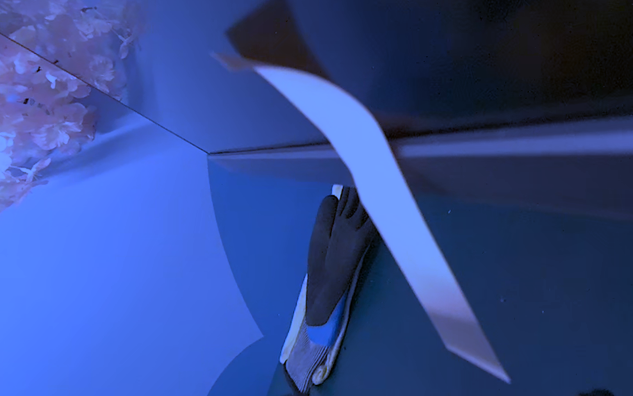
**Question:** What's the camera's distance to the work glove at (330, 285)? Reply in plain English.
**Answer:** Looking through the camera, the work glove at (330, 285) is about 0.534 m away.

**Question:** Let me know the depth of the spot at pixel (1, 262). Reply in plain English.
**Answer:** The distance between the lens and the spot at pixel (1, 262) is 0.639 m.

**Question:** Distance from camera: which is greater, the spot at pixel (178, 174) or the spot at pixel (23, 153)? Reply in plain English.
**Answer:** When the spot at pixel (178, 174) and the spot at pixel (23, 153) are compared by camera distance, the farther is the spot at pixel (178, 174).

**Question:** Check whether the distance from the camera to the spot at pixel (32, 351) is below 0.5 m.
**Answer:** No.

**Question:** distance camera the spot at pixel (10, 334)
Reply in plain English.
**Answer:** The distance between the lens and the spot at pixel (10, 334) is 0.653 m.

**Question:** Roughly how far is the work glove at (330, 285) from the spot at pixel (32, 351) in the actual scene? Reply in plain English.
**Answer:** The direct distance between the work glove at (330, 285) and the spot at pixel (32, 351) works out to 0.368 m.

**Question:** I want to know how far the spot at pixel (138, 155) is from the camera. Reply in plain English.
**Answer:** From the lens, the spot at pixel (138, 155) is about 0.655 m away.

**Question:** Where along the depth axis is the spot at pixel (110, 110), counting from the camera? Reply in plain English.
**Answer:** The camera's distance to the spot at pixel (110, 110) comes out to 0.636 m.

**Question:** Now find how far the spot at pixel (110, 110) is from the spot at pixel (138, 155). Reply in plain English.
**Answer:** The estimated distance from the spot at pixel (110, 110) to the spot at pixel (138, 155) is 0.059 m.

